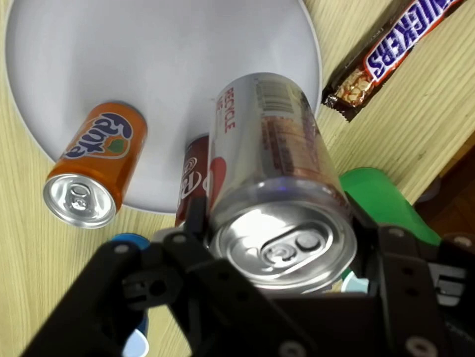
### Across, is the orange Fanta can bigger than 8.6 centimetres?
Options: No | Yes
No

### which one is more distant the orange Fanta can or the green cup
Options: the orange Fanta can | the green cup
the green cup

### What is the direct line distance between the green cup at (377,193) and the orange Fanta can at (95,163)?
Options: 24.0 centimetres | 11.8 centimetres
24.0 centimetres

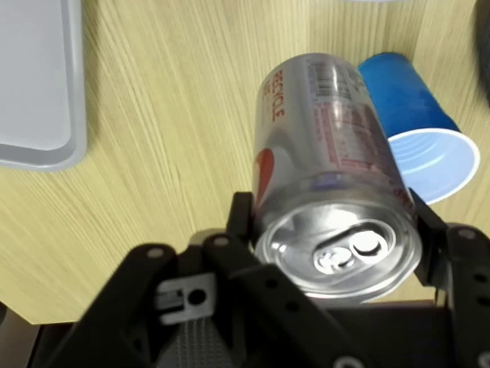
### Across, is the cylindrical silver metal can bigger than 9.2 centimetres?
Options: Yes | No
No

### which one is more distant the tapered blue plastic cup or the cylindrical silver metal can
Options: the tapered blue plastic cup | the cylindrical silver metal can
the tapered blue plastic cup

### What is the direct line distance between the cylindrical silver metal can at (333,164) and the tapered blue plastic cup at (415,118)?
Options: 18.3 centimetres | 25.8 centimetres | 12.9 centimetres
18.3 centimetres

